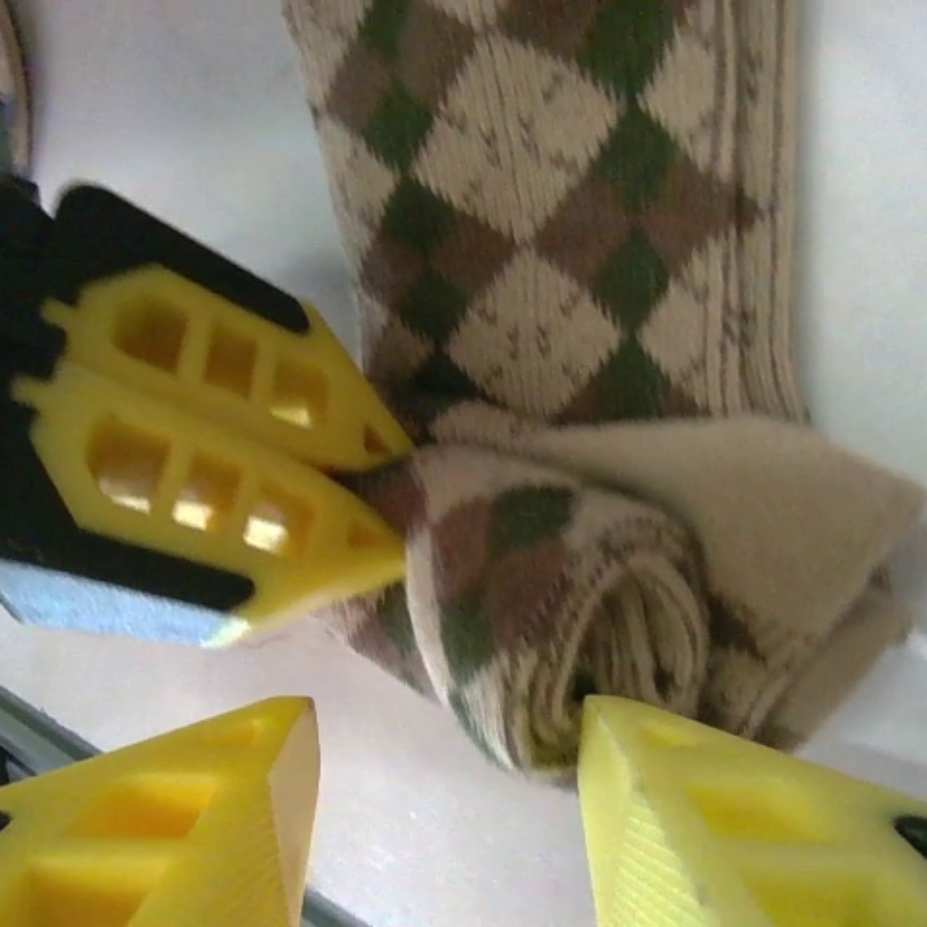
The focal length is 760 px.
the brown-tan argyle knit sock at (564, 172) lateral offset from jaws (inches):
right: 0.7
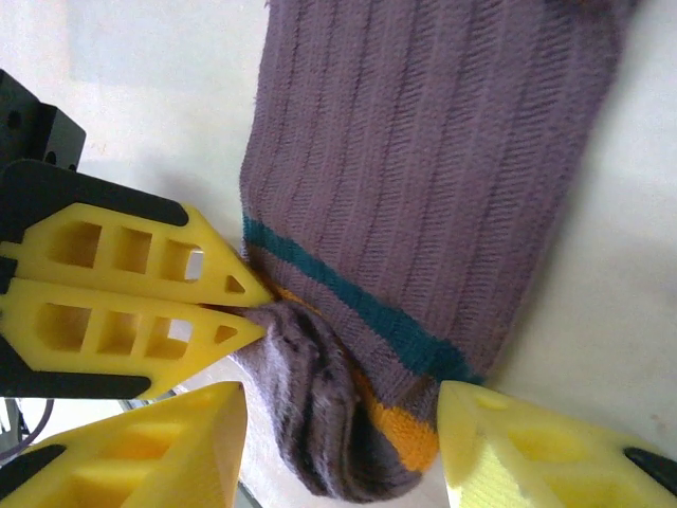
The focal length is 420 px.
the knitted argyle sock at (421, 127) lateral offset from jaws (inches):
right: 0.7
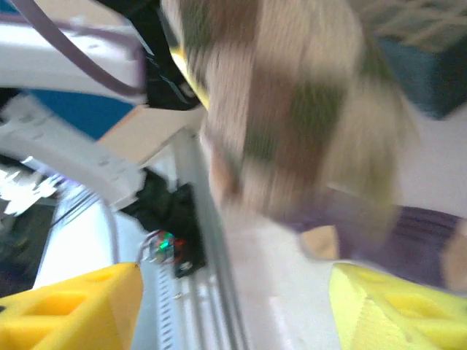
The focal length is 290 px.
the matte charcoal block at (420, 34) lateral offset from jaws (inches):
right: 9.2
